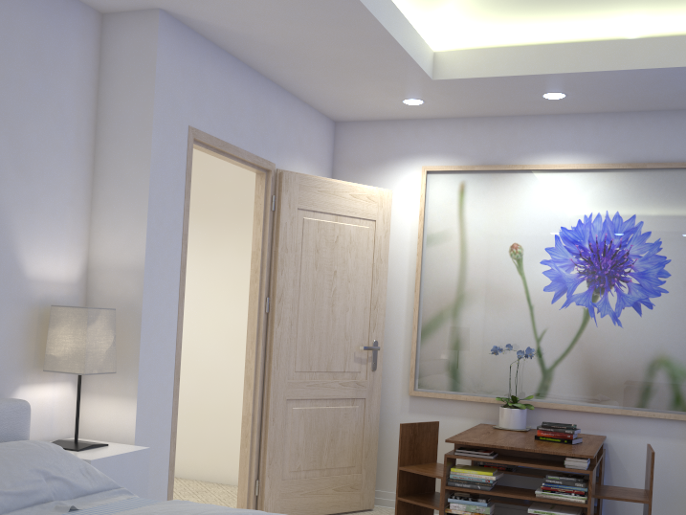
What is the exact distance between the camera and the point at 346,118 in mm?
5600

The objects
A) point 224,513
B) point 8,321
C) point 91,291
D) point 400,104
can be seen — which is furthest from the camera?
point 400,104

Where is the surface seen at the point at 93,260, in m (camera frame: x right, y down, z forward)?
(-1.12, 0.02, 3.79)

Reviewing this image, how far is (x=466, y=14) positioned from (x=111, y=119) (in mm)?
1943

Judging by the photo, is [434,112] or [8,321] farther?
[434,112]

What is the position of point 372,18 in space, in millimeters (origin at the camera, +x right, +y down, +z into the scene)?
(127, -1030, 3761)

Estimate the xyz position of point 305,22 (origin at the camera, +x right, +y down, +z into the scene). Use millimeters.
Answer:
(-167, -1040, 3853)

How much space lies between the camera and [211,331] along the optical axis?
5.92 meters

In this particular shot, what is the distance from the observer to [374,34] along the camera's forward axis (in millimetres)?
3968

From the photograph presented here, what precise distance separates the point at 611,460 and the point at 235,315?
2.63 m

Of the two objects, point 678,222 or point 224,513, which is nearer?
point 224,513

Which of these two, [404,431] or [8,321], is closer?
[8,321]

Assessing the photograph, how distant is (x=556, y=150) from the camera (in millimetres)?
5192

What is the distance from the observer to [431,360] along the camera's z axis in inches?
210

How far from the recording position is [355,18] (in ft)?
12.4

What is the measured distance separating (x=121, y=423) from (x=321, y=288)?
5.53 feet

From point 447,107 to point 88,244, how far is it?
2.41m

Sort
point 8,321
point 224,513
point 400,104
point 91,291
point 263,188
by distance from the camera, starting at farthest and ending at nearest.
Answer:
point 400,104 > point 263,188 > point 91,291 > point 8,321 > point 224,513

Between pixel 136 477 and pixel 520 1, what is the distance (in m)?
2.97

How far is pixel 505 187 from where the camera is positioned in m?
5.27

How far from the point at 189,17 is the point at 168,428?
1.87 metres

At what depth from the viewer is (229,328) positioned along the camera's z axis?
5871mm

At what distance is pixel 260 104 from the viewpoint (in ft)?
15.4
